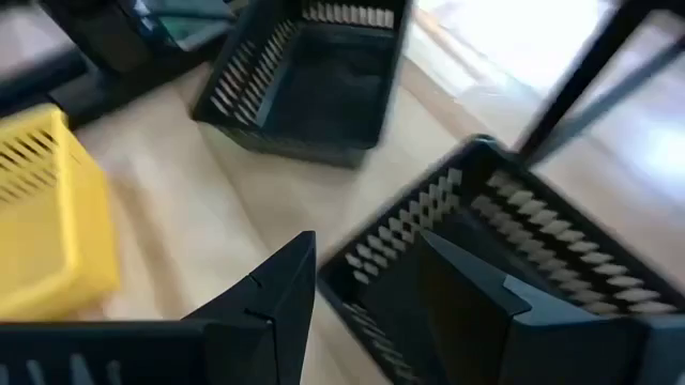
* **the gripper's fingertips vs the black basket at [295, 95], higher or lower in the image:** lower
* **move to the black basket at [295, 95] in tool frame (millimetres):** 45 to the left, then 31 up, then 182 forward
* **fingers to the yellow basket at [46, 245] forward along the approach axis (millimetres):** 107
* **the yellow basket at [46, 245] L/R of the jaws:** left
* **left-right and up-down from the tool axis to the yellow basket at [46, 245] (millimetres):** 206 to the left, then 58 down
